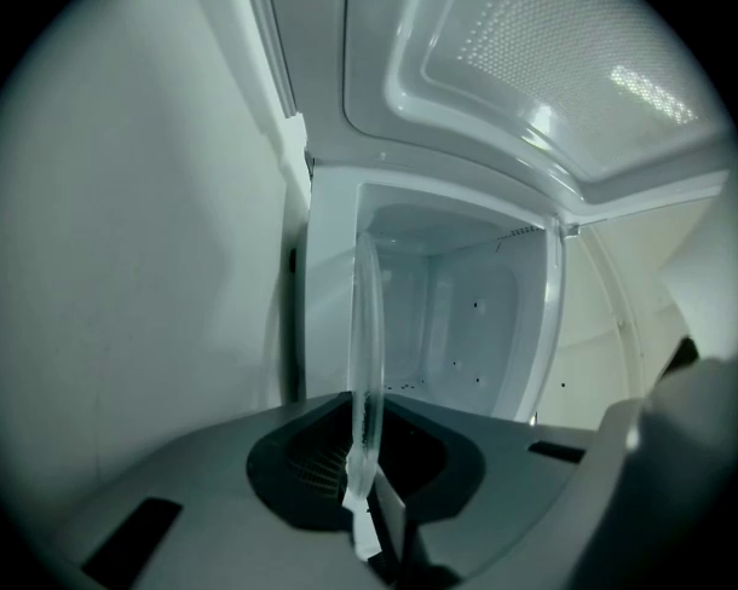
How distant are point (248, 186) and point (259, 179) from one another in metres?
0.012

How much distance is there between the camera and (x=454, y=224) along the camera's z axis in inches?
7.60

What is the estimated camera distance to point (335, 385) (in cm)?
10.4

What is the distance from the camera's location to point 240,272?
67 mm

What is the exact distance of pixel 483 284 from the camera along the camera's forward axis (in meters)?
0.230

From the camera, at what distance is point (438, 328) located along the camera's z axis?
0.351 metres

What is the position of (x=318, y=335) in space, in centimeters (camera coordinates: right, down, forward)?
(-2.9, 2.4, 10.3)

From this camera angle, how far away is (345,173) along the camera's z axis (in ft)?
0.323

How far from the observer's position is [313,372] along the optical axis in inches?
4.08

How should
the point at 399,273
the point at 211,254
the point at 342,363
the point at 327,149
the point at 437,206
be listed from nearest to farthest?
the point at 211,254 < the point at 327,149 < the point at 342,363 < the point at 437,206 < the point at 399,273

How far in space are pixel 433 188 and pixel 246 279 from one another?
121 mm

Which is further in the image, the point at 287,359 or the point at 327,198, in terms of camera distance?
the point at 287,359

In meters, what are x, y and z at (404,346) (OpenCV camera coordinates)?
(0.078, 0.111, 0.384)

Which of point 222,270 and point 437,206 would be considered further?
point 437,206

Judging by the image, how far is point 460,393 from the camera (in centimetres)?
26.1

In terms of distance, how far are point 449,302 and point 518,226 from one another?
0.203 meters

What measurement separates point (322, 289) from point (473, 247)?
0.748 ft
